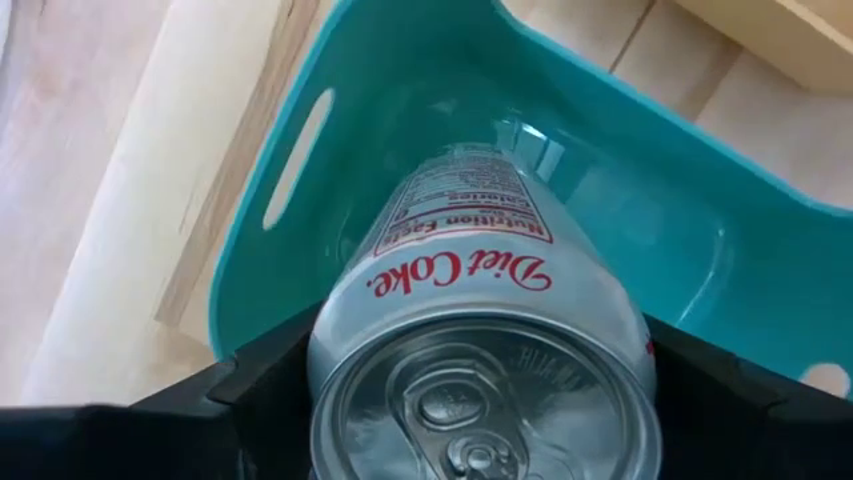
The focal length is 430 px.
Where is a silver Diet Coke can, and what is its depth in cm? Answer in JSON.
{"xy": [487, 335], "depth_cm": 6.3}
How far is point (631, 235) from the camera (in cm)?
19.2
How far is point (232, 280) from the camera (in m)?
0.123
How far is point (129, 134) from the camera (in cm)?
18.4
